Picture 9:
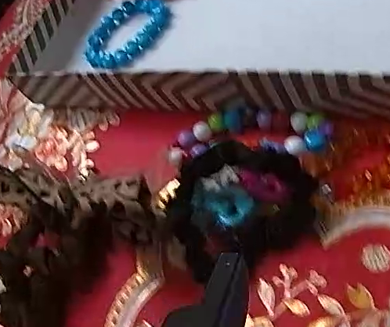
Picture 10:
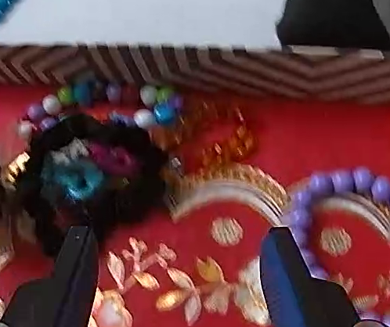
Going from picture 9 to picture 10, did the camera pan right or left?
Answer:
right
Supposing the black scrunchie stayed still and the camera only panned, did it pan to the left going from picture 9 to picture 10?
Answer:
no
